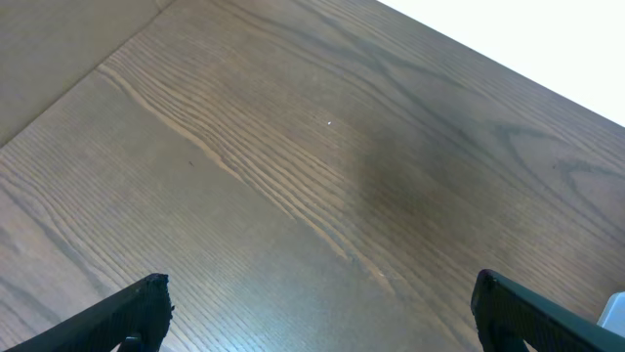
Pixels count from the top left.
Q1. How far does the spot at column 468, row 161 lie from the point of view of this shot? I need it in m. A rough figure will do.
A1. 0.40

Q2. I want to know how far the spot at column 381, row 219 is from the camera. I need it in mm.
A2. 374

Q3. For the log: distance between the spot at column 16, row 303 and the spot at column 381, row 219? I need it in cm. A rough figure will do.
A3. 42

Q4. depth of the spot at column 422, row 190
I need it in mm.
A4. 386

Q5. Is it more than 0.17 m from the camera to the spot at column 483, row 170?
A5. yes

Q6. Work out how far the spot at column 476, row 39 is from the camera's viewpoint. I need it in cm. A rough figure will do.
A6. 44

